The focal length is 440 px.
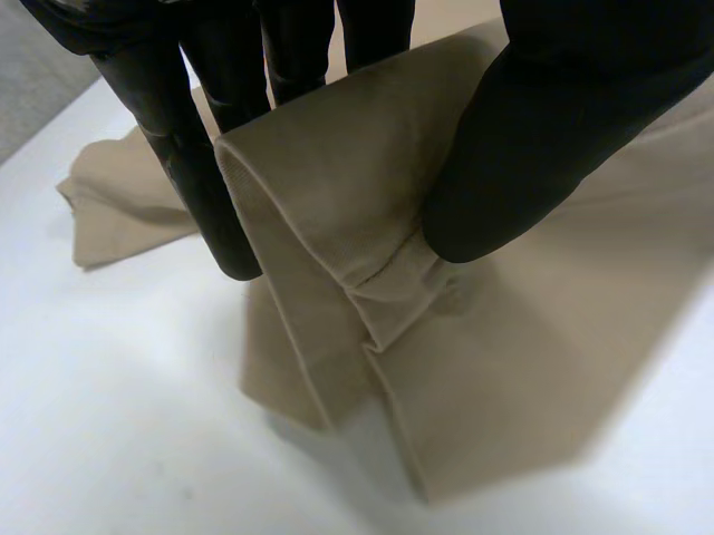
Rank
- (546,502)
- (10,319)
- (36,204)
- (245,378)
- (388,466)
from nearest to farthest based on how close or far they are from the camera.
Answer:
(546,502) < (388,466) < (245,378) < (10,319) < (36,204)

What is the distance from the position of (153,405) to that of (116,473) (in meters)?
0.036

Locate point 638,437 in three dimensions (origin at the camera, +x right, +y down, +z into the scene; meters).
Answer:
(0.099, 0.059, 0.153)

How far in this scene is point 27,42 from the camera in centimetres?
57.0

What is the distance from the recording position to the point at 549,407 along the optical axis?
0.547 feet

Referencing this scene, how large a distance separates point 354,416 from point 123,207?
284mm

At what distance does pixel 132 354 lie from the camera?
0.267 metres

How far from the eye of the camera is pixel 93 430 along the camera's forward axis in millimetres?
243

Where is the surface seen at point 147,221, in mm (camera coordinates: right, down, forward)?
(-167, -40, 345)

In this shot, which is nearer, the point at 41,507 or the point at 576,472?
the point at 576,472

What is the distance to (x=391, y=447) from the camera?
179mm

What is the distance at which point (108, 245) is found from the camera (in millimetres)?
346

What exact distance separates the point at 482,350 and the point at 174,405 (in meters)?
0.161

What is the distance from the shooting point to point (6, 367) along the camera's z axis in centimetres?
30.9

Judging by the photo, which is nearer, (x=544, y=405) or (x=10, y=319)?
(x=544, y=405)

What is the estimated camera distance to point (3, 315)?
35.1cm

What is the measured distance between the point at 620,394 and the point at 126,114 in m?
0.555

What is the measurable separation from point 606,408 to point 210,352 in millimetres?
193

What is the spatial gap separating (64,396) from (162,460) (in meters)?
0.102

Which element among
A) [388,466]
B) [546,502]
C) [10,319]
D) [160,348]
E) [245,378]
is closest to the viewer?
[546,502]

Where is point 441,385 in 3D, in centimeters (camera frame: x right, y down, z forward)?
(3.5, 4.8, 18.5)

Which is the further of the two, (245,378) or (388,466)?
(245,378)

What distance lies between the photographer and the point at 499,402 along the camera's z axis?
174 millimetres
